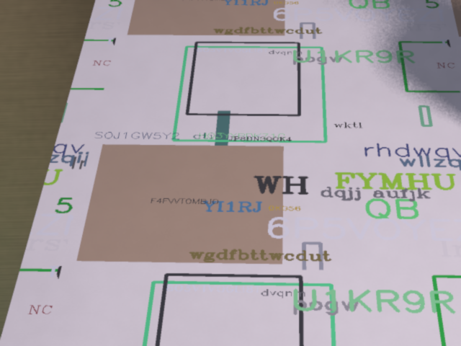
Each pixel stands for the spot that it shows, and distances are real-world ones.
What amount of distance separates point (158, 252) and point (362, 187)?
0.323ft

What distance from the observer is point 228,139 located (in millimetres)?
518

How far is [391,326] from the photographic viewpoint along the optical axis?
0.422 m

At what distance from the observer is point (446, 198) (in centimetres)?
48.1

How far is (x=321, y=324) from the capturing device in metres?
0.424

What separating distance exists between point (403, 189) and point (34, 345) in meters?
0.177

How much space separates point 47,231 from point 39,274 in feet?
0.089

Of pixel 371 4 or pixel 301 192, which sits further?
pixel 371 4

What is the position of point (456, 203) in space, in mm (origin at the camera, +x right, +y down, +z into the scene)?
(99, 13, 478)

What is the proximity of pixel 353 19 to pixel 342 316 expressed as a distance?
22.7 cm

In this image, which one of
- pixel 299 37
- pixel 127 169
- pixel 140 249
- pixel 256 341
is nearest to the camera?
pixel 256 341

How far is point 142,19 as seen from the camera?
0.607 meters

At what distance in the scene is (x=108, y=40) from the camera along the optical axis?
1.937ft

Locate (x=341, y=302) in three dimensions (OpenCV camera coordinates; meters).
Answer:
(0.044, 0.051, 0.433)

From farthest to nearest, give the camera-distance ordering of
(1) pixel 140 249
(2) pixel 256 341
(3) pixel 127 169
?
(3) pixel 127 169 > (1) pixel 140 249 > (2) pixel 256 341

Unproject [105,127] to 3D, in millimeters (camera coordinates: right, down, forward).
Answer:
(-61, -22, 528)

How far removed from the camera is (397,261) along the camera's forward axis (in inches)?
17.74

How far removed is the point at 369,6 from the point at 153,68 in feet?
0.434

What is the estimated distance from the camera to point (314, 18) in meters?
0.604

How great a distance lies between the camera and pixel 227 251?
457 mm

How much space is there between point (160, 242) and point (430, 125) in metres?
0.149

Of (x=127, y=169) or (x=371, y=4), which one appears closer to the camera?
(x=127, y=169)
